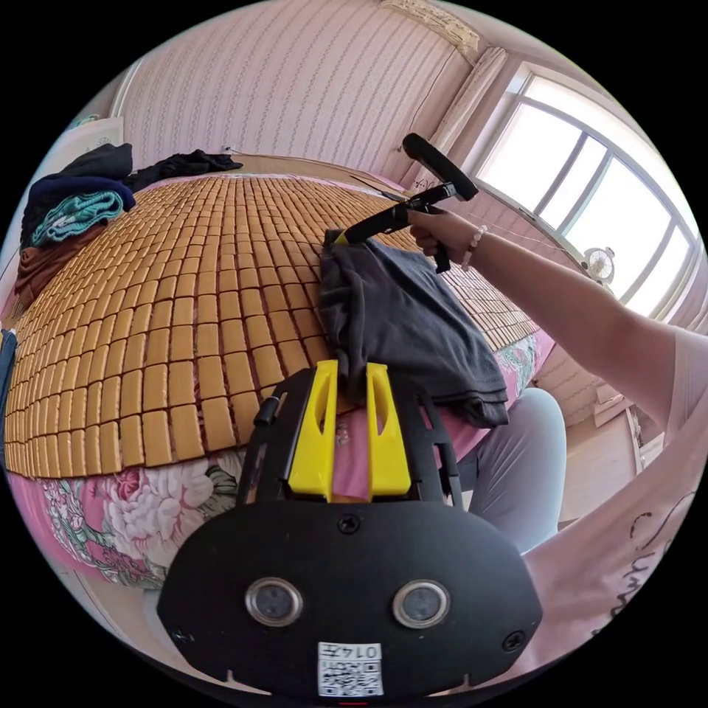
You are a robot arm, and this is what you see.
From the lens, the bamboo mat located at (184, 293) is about 0.159m away.
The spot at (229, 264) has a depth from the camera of 0.202m.
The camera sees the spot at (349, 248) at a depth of 0.263m.
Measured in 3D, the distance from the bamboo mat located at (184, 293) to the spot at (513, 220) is 1.972m.
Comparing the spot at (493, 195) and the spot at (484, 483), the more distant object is the spot at (493, 195).
